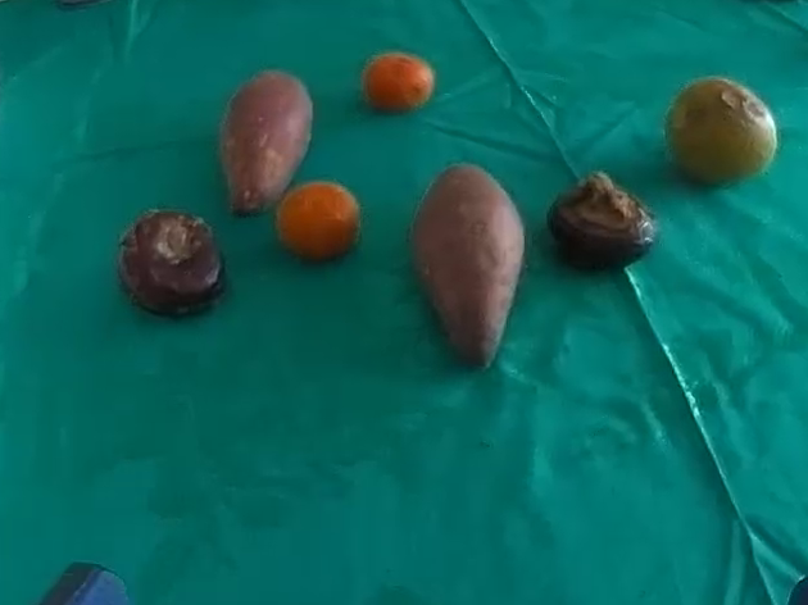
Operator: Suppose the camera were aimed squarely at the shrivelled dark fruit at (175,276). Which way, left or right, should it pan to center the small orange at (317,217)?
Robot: right
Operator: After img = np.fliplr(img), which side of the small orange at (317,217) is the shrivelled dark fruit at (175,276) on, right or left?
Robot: right
